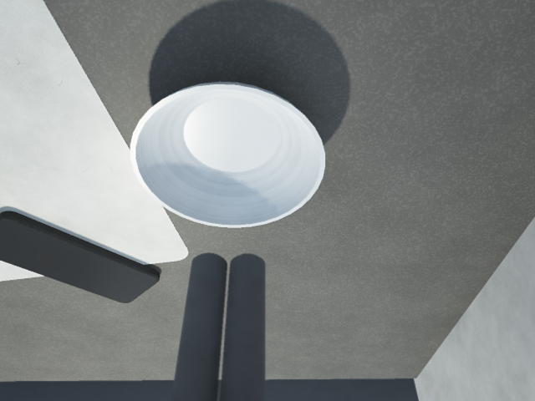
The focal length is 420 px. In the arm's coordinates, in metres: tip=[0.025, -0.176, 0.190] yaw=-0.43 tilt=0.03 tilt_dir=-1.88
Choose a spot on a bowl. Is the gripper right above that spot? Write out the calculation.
Bowl: pixel (227, 154)
Spot straight below the gripper: (243, 53)
Gap right in the image ≈ -0.011 m
Gap up in the image ≈ -0.076 m
Image right, in the arm's axes = (cos(yaw), sin(yaw)) = (cos(-0.43), sin(-0.43)) = (0.909, -0.417)
Image up, in the arm's axes = (-sin(yaw), cos(yaw)) = (0.417, 0.909)
Move = gap right × image right + gap up × image up = -0.011 × (0.909, -0.417) + (-0.076) × (0.417, 0.909) = (-0.042, -0.064) m
New position = tip + move = (0.025, -0.176) + (-0.042, -0.064) = (-0.017, -0.240) m
Distance to move = √((-0.042)² + (-0.064)²) = 0.077 m
Lined up (within 0.02 m)? 0.077 ≥ 0.02, so no
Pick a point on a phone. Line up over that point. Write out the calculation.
Phone: pixel (72, 259)
Spot straight below the gripper: (243, 53)
Gap right in the image ≈ -0.160 m
Gap up in the image ≈ -0.204 m
Image right, in the arm's axes = (cos(yaw), sin(yaw)) = (cos(-0.43), sin(-0.43)) = (0.909, -0.417)
Image up, in the arm's axes = (-sin(yaw), cos(yaw)) = (0.417, 0.909)
Move = gap right × image right + gap up × image up = -0.160 × (0.909, -0.417) + (-0.204) × (0.417, 0.909) = (-0.231, -0.119) m
New position = tip + move = (0.025, -0.176) + (-0.231, -0.119) = (-0.206, -0.295) m
Distance to move = √((-0.231)² + (-0.119)²) = 0.260 m
Lined up to begin with (within 0.02 m)? 0.260 ≥ 0.02, so no
